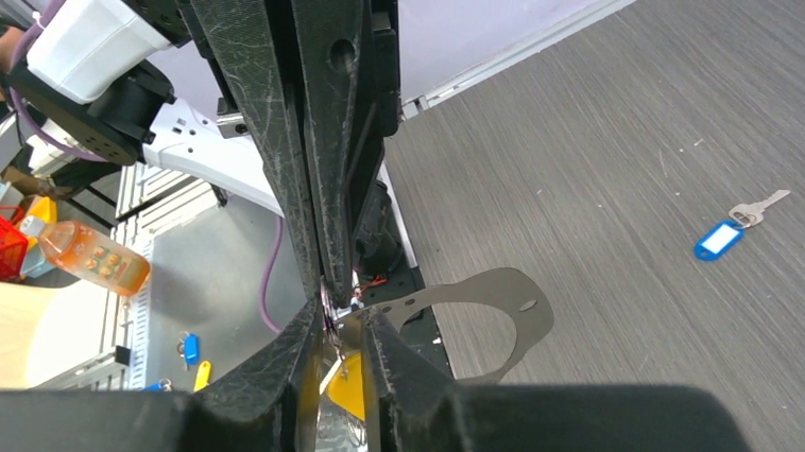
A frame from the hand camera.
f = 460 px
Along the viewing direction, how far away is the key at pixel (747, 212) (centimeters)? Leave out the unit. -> 43.9
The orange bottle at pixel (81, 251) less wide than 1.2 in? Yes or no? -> no
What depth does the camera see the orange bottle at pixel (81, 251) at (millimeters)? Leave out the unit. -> 708
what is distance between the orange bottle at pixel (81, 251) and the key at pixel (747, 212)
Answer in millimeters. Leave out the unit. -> 846
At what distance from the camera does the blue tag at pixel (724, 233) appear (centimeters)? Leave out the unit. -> 43.7
